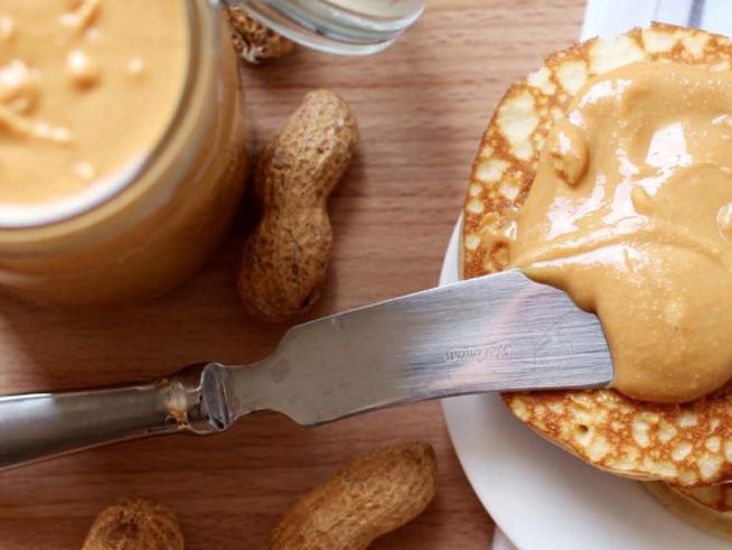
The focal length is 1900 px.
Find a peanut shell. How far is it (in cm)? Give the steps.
Location: (296, 208)
Edge pixels: (266, 320), (325, 90)
Size in pixels = √((325 − 266)² + (320 − 90)²) = 237 px
True size ≈ 4.5 cm
Depth = focal length × true size ÷ size in pixels = 1900 × 4.5 ÷ 237 = 36.1 cm
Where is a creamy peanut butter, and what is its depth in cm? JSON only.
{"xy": [692, 230], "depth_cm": 33.0}
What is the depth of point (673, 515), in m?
0.36
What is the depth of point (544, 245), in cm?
33.7
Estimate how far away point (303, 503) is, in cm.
36.1
